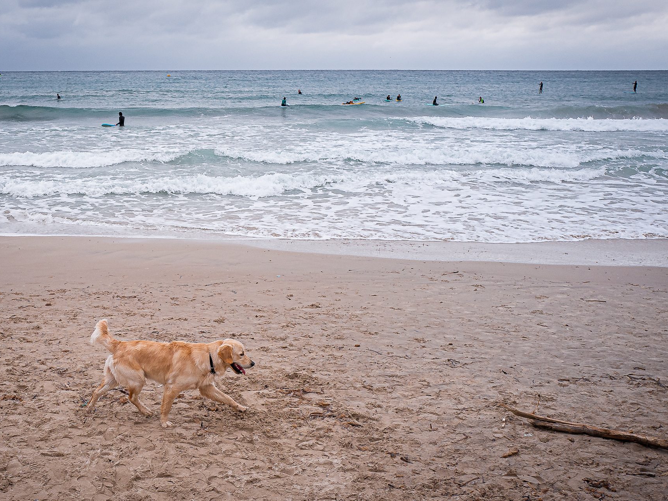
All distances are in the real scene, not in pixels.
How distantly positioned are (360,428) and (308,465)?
0.53m

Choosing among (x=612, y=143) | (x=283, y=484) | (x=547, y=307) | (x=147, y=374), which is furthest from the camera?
(x=612, y=143)

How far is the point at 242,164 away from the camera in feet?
51.8

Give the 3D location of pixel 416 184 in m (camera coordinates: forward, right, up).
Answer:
(13.64, 2.42, 1.95)

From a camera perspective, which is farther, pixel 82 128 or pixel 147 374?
pixel 82 128

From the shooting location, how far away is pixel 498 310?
570 centimetres

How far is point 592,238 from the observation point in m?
9.23

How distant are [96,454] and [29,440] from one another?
52 centimetres

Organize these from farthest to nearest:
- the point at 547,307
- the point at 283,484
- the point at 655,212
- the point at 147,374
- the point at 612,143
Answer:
the point at 612,143 → the point at 655,212 → the point at 547,307 → the point at 147,374 → the point at 283,484

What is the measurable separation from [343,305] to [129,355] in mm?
2849

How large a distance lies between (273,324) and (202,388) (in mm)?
1645

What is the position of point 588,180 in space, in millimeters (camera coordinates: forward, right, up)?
(14823, 7968, 2208)

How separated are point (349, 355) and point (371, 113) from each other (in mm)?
29192

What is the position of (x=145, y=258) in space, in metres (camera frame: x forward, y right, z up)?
(7.14, -3.01, -0.12)

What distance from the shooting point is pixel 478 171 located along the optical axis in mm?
15510

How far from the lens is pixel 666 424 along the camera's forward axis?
3.59 meters

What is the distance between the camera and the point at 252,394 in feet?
12.7

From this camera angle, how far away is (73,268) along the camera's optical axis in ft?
21.7

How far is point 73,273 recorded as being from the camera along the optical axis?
252 inches

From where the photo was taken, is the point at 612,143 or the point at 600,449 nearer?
the point at 600,449

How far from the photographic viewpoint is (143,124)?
82.2 ft

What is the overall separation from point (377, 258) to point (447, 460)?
15.3 feet
